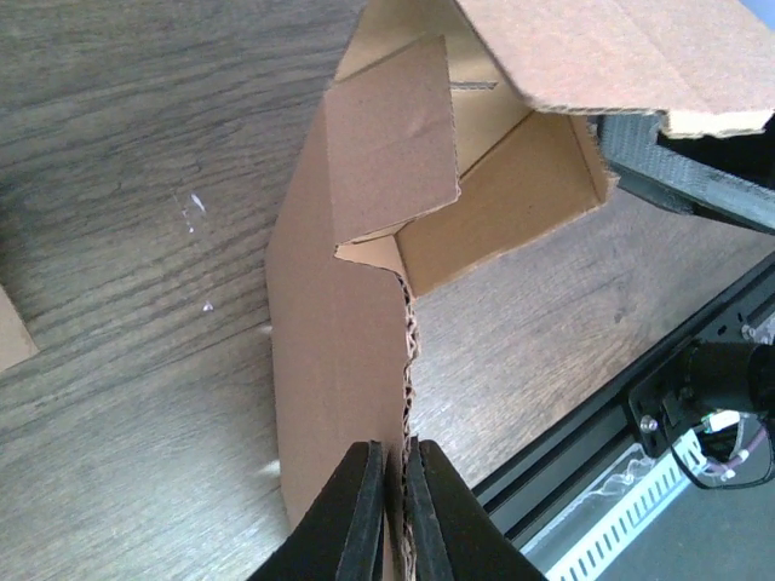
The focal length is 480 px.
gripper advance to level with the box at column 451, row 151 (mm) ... 40
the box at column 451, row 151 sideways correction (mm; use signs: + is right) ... 13
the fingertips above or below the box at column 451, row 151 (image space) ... below
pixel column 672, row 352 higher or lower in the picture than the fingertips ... higher
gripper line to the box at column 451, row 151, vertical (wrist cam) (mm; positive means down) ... -55
